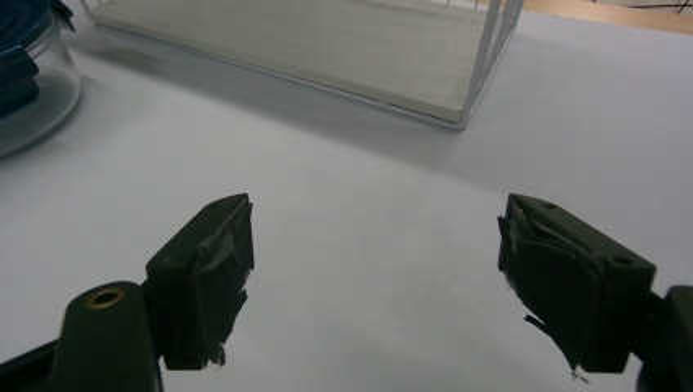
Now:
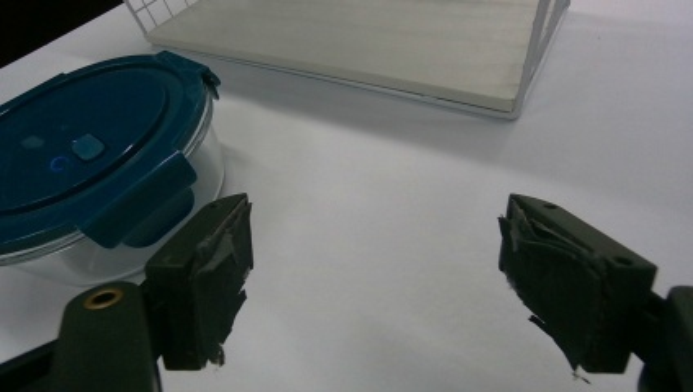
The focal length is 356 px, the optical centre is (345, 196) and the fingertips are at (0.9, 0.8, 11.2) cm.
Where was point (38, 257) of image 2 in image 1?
out of view
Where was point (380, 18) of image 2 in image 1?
[336, 20]
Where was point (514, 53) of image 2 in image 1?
[463, 66]
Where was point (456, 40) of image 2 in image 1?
[410, 49]
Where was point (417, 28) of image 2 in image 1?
[372, 34]
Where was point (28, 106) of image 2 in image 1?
out of view
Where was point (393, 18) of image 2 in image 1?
[349, 21]
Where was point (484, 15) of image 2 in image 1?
[437, 27]
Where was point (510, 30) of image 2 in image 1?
[461, 44]
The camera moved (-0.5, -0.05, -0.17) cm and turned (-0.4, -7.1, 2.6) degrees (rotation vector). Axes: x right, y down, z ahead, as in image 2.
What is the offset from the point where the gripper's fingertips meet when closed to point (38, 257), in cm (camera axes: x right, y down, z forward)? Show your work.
In image 1: out of view, so can't triangulate
Estimated depth ≈ 15.0 cm
Right of the camera ≈ -13.1 cm
Down from the camera ≈ 2.6 cm
From the fingertips = (right, down, depth) − fingertips = (-13.1, 2.6, 15.0) − (0.9, 0.8, 11.2) = (-14.0, 1.8, 3.8) cm
Would closing now pinch that exact spot? no
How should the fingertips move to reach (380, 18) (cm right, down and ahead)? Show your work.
In image 1: (336, 20)
Lens distortion: small
Without the rotation = (336, 20) rotated by (0.4, 7.1, -2.6) degrees = (372, 16)
Shift in x = 372 − 380 = -8 px, too small to triangulate
Estimated depth ≈ 31.7 cm
Right of the camera ≈ 3.1 cm
Down from the camera ≈ -16.0 cm
From the fingertips = (right, down, depth) − fingertips = (3.1, -16.0, 31.7) − (0.9, 0.8, 11.2) = (2.2, -16.8, 20.5) cm
Would closing now pinch that exact spot? no
